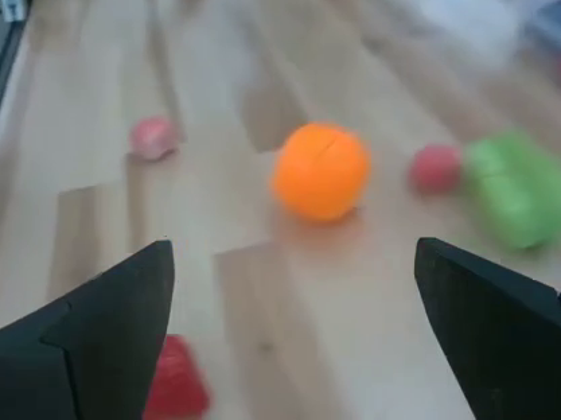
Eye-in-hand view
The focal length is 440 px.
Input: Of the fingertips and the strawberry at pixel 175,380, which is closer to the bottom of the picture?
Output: The strawberry at pixel 175,380 is nearer the bottom of the picture than the fingertips.
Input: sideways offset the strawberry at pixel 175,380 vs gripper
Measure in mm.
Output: That's 42mm left.
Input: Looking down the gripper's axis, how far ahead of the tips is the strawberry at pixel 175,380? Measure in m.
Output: Approx. 0.04m.
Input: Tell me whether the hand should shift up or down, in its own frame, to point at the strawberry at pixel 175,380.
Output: It's down.
